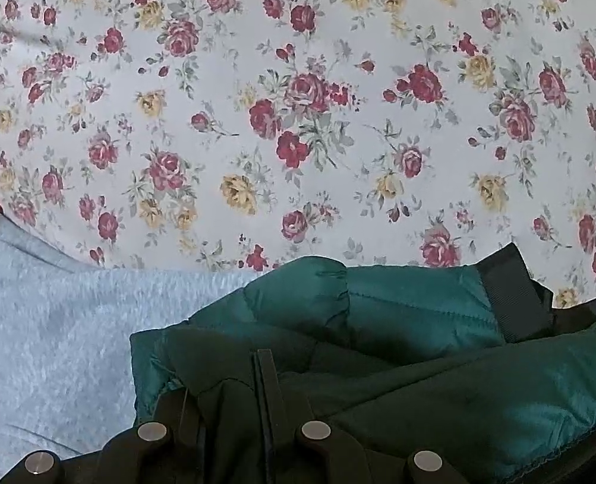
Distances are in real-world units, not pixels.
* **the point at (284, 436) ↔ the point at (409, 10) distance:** 259 millimetres.
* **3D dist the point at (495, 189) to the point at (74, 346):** 291 millimetres.
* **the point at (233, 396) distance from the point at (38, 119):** 317 millimetres.
